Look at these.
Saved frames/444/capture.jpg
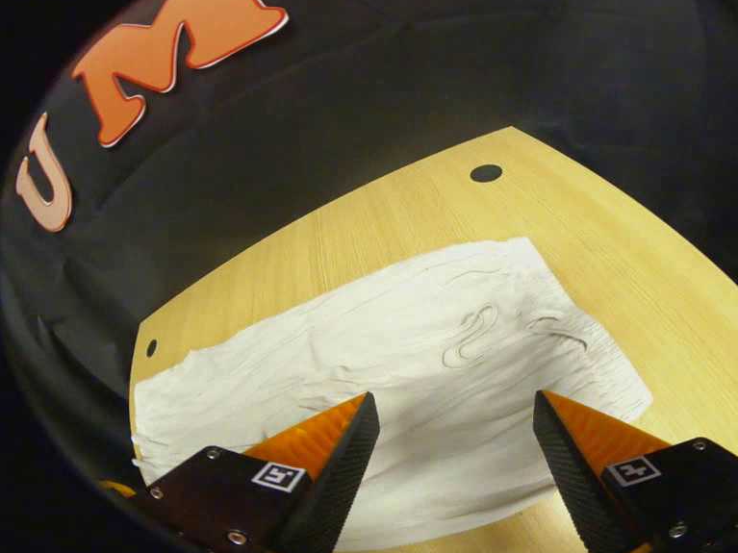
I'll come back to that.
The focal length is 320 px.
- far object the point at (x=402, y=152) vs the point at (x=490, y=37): the point at (x=402, y=152)
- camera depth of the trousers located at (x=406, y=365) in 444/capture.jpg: 30.0cm
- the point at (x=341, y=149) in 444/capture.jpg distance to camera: 48.4cm
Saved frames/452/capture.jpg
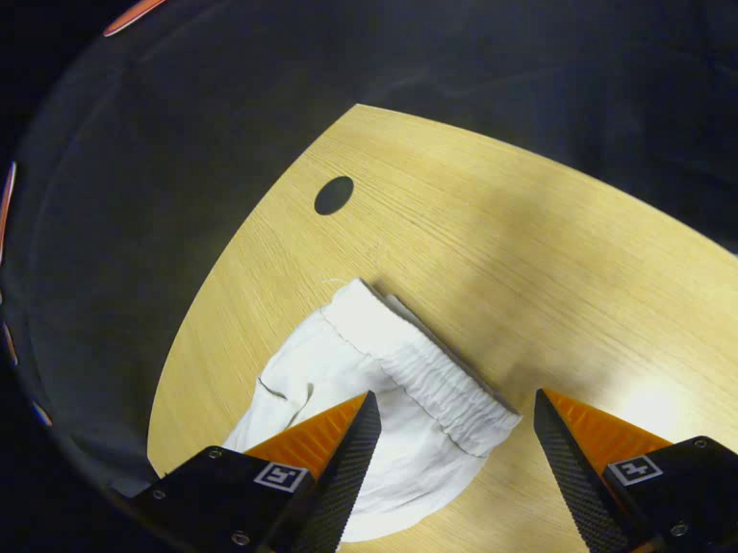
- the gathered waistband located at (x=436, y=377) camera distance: 19.1cm
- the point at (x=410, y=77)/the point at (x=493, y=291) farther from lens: the point at (x=410, y=77)
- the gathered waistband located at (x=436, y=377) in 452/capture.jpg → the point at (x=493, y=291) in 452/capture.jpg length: 8.2cm
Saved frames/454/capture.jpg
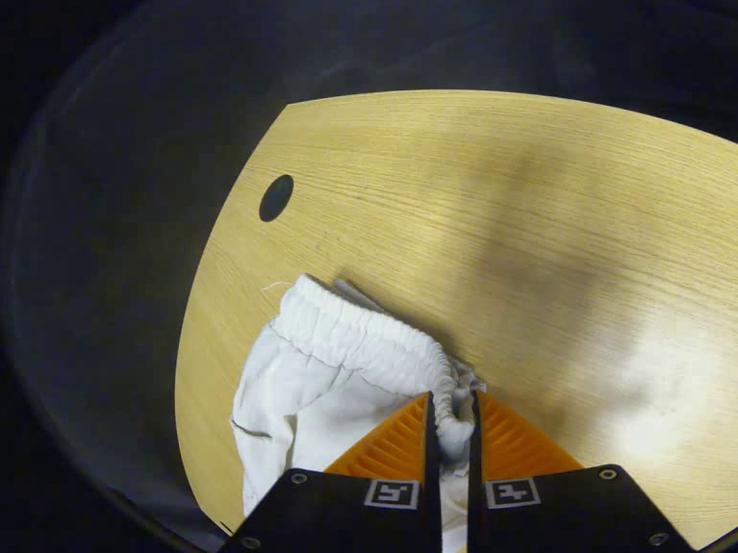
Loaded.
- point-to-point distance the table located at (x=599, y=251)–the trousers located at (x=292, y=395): 20.7cm
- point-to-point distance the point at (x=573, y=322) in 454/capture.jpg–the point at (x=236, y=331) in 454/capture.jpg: 29.3cm
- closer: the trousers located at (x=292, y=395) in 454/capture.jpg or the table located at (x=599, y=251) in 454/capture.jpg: the table
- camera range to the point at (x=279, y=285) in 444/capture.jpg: 49.2cm
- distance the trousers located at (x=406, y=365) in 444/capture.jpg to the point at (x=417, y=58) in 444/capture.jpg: 47.7cm
